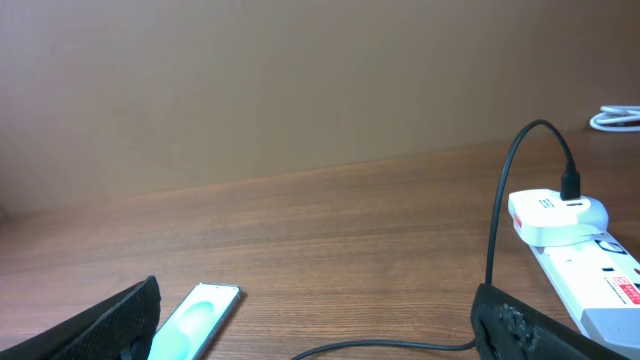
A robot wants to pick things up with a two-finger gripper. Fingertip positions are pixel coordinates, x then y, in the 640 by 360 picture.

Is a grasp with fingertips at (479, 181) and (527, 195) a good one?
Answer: Yes

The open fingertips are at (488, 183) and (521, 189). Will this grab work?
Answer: Yes

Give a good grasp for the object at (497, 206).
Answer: [[486, 187], [520, 191]]

